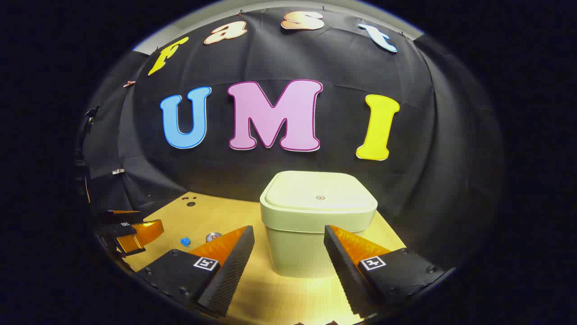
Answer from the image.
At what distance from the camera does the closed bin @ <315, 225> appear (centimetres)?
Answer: Looks like 18.7 cm.
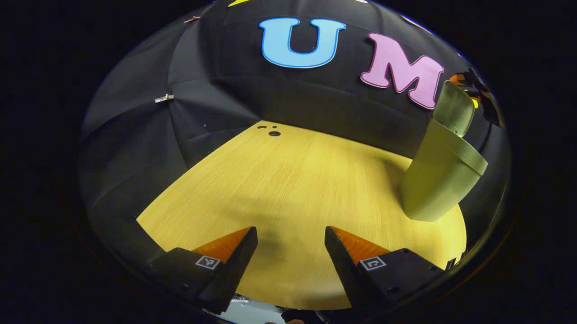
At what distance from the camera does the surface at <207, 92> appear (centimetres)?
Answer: Looks like 55.6 cm.
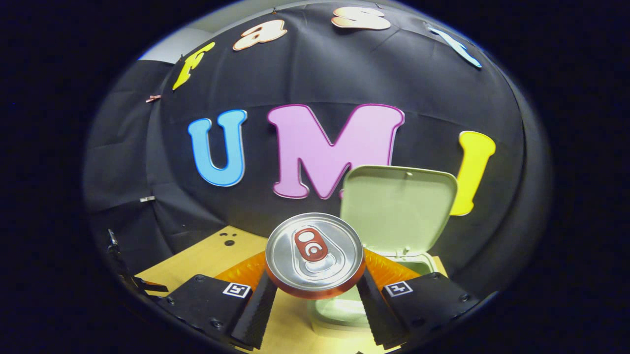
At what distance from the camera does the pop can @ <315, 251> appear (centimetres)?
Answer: Looks like 7.6 cm.
